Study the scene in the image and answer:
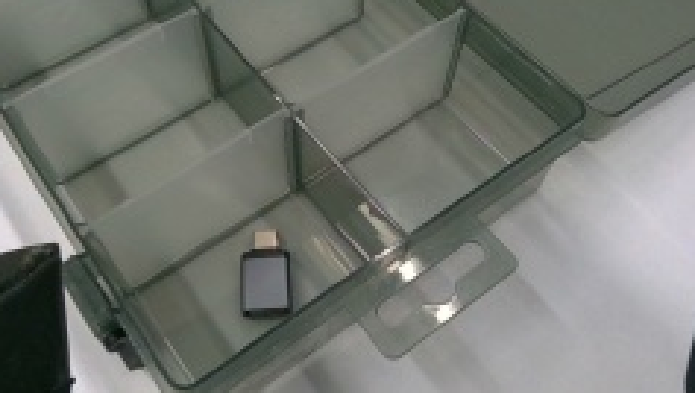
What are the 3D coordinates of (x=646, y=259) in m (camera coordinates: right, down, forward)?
(0.092, 0.020, 0.202)

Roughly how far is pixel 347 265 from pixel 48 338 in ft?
0.396

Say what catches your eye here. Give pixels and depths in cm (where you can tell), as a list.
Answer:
- smoky translucent plastic box [280,86]
- small black adapter [268,285]: 18.2 cm

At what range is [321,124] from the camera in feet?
0.613

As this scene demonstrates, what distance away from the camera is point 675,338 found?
0.189 m

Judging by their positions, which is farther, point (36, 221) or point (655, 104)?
point (655, 104)

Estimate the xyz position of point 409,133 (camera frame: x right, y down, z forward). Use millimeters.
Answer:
(21, -21, 220)

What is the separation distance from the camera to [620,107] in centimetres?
22.4

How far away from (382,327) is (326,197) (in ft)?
0.166

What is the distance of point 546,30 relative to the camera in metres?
0.246

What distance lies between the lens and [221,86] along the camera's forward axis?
213 millimetres

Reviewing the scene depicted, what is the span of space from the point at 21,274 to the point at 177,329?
0.112 metres

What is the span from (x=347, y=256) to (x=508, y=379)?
0.191 feet

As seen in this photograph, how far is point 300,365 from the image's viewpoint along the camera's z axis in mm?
180

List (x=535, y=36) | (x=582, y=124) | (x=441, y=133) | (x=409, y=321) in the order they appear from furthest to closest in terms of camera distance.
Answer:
(x=535, y=36) > (x=441, y=133) > (x=582, y=124) > (x=409, y=321)

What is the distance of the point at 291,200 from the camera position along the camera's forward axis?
20.4 centimetres

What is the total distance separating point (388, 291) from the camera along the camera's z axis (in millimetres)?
154

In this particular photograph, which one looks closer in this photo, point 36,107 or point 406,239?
point 406,239
